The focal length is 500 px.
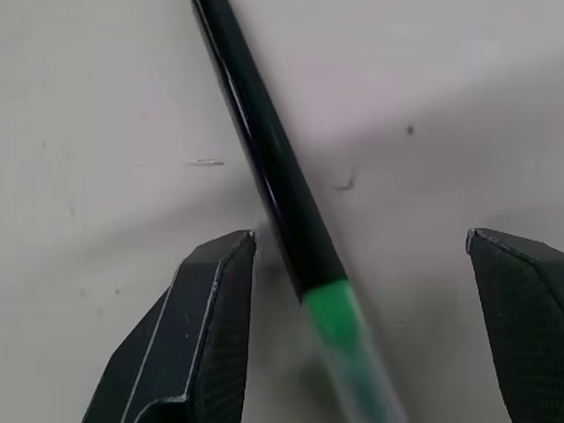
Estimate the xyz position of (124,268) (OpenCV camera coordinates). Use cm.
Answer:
(-3.5, 1.3, 11.1)

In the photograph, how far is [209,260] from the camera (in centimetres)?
7.9

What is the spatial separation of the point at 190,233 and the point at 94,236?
22 millimetres

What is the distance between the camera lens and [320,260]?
10.3 centimetres

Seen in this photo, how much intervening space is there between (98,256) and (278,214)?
1.63 inches

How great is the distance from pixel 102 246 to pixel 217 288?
0.05 metres

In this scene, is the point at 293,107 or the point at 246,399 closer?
the point at 246,399

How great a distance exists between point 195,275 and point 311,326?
1.55 inches

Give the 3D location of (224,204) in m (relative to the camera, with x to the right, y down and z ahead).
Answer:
(-0.013, -0.002, 0.117)

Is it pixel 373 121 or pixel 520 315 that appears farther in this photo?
pixel 373 121

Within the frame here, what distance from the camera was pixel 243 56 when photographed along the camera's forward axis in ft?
0.41

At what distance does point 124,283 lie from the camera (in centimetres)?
11.0

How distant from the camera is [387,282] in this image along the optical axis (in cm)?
10.9

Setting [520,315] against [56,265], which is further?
[56,265]

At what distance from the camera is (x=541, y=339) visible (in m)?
0.07

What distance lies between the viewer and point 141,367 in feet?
0.20

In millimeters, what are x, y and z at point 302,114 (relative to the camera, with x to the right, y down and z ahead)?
(5, -25, 128)

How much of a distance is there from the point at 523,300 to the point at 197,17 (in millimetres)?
106

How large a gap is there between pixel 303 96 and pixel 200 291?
0.07 meters

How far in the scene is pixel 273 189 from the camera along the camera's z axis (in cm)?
11.0

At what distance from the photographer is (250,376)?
100 mm
